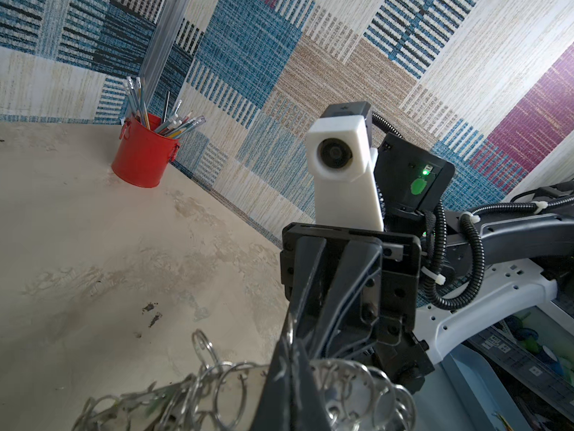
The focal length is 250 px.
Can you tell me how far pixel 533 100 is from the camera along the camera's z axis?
527mm

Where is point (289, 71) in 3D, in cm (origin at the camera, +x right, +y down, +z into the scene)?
(0.7, -33.3, 59.9)

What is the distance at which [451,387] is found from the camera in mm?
654

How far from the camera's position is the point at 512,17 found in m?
0.491

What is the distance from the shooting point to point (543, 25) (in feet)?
1.596

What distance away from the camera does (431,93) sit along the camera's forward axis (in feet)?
1.823

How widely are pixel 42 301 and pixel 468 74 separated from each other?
31.78 inches

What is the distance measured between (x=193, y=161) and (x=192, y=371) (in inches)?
21.70

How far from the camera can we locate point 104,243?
1.192ft

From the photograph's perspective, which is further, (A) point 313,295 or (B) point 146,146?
(B) point 146,146

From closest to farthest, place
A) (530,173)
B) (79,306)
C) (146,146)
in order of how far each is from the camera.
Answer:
(79,306) < (146,146) < (530,173)

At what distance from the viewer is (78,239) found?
34.4 cm

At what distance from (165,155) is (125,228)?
0.544 ft

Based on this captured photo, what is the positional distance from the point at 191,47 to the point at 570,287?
0.848 m

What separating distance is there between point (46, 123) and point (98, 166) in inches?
5.07

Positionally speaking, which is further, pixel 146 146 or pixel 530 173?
pixel 530 173

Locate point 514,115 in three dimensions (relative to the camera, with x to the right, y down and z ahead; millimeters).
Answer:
(509, -209, 541)

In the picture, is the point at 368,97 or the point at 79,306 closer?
the point at 79,306

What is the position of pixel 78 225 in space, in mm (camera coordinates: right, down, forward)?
(-302, 14, 359)

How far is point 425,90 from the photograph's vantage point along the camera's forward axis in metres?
0.556

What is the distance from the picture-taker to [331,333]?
0.402 feet

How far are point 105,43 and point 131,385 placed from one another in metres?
0.624

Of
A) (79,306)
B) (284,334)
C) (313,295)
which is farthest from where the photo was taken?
(79,306)
